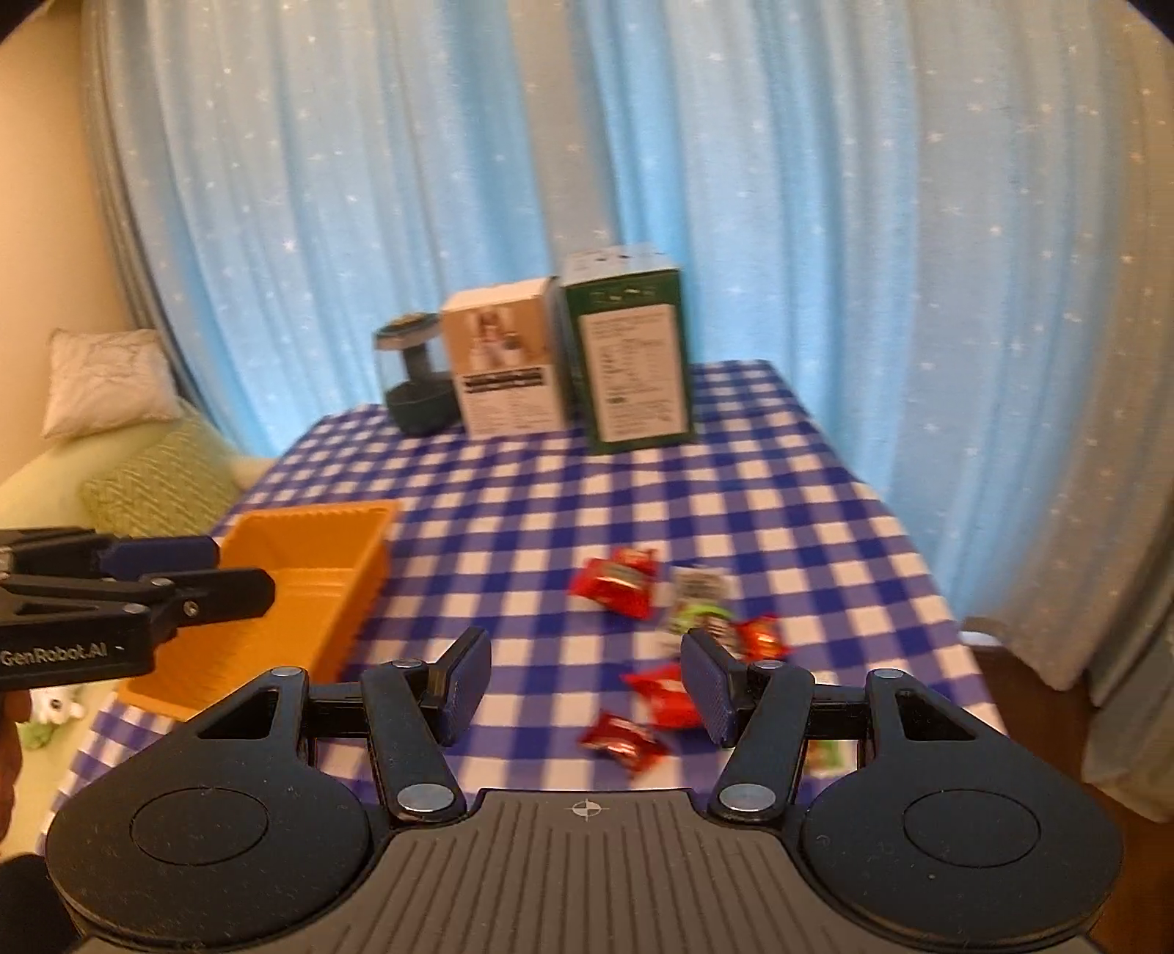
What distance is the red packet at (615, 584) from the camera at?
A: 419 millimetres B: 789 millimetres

A

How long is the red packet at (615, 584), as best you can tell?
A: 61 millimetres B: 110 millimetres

A

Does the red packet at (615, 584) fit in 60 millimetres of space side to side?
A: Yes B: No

A

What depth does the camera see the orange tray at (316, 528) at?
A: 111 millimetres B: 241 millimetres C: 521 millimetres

C

